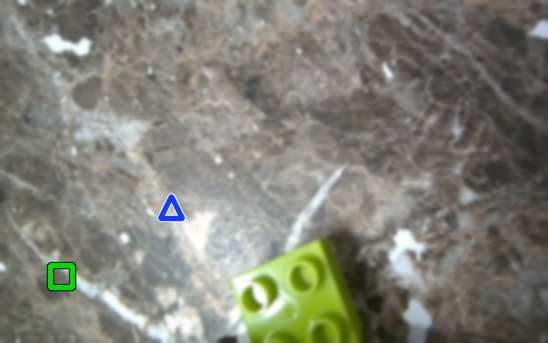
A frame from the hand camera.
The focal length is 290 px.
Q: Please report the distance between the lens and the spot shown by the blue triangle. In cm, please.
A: 12.7
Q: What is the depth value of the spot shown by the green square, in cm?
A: 14.2
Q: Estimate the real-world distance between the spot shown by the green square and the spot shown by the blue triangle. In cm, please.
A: 6.4
